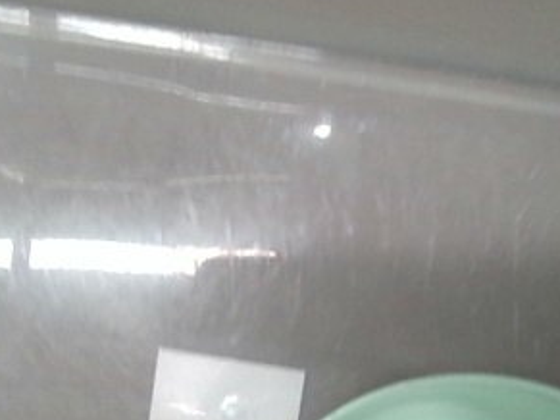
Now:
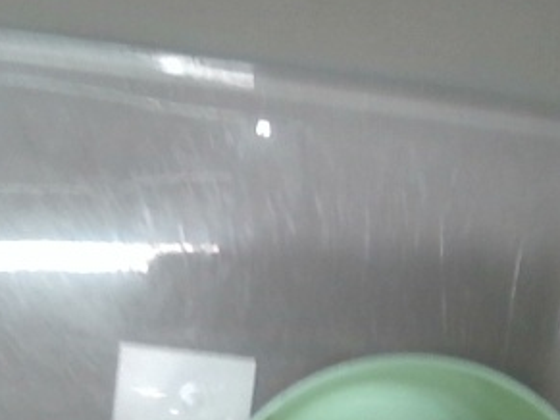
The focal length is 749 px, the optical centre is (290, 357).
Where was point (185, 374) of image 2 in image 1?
[228, 385]
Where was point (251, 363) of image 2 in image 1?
[299, 375]
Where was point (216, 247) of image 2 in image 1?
[266, 248]
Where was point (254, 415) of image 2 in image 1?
out of view
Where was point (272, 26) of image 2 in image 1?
[334, 1]
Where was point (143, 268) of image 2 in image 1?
[188, 270]
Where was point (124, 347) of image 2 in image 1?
[162, 353]
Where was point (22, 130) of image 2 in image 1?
[62, 117]
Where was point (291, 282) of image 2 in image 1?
[346, 288]
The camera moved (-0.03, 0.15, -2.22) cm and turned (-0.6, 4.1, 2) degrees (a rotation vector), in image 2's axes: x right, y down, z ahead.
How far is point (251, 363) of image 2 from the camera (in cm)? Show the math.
Same point in image 1: (299, 375)
Lens distortion: small
With the camera's turn undone = (299, 375) rotated by (0.6, -4.1, -2) degrees = (246, 368)
Parallax in x = 246 - 251 = -5 px, too small to triangulate
Estimated depth ~ 24.8 cm
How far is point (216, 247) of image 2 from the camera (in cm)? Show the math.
Same point in image 1: (266, 248)
Lens distortion: small
With the camera's turn undone = (266, 248) rotated by (0.6, -4.1, -2) degrees = (208, 241)
Parallax in x = 208 - 216 = -8 px, too small to triangulate
Estimated depth ~ 24.3 cm
